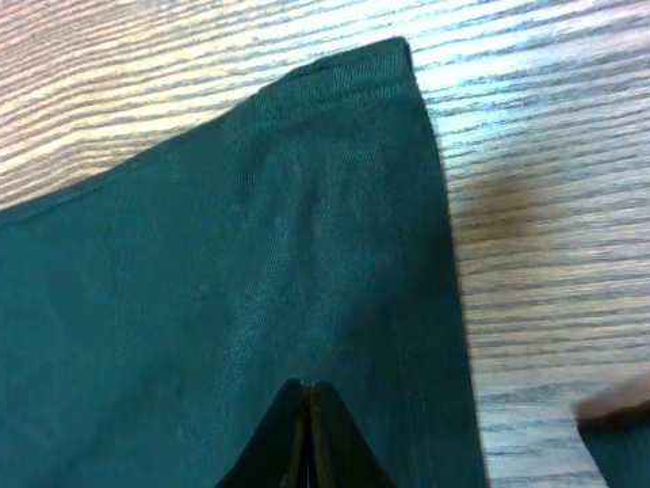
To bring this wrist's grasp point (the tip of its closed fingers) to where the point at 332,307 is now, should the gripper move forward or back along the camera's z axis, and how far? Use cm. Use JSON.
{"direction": "forward", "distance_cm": 4.8}

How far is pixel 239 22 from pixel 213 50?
12 mm

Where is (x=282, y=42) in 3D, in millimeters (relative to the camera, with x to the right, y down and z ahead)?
(-13, -63, 136)

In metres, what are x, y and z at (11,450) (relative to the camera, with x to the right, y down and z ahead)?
(-0.140, 0.092, 0.188)

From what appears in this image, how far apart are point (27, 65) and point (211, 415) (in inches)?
5.86

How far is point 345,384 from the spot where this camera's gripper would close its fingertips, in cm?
5.3

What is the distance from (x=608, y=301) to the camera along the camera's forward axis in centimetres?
12.4

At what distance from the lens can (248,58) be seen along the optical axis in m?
0.139

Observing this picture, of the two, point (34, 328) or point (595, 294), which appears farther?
point (34, 328)

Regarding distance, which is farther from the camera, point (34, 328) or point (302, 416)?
point (34, 328)

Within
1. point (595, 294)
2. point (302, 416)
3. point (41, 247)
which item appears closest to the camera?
point (302, 416)

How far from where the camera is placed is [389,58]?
127mm

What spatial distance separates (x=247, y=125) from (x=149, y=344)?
89mm

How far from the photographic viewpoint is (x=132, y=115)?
0.152m

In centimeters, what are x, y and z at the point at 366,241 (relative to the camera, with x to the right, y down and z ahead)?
(1.3, -0.1, 13.7)

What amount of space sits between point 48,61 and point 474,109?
0.152 m

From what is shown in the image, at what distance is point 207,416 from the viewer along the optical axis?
0.527 ft

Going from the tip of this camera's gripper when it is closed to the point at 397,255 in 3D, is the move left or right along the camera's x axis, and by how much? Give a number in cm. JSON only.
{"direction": "right", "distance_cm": 2.6}

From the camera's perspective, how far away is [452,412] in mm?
138

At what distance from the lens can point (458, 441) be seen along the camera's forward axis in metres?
0.139

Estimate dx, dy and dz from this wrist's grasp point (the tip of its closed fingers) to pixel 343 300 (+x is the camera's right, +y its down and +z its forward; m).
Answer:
(0.010, -0.016, 0.047)

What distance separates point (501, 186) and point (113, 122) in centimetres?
13.3

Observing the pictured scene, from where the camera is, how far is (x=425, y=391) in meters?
0.139

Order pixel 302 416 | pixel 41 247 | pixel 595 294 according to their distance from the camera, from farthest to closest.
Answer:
pixel 41 247 > pixel 595 294 > pixel 302 416

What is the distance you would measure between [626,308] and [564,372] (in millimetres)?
24

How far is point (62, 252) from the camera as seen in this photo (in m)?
0.167
